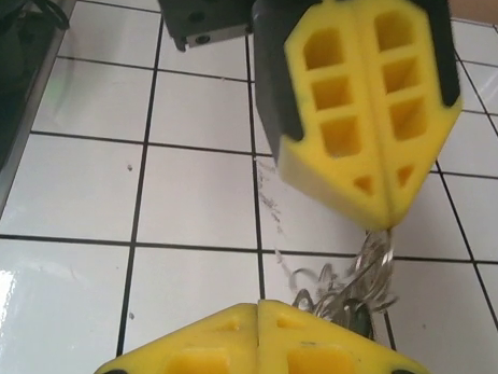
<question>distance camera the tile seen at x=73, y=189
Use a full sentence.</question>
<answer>By my estimate, the tile seen at x=73, y=189 is 13.5 inches from the camera.</answer>
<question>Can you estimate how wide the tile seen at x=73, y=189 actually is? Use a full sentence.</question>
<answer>From the image, the width of the tile seen at x=73, y=189 is estimated at 3.7 inches.</answer>
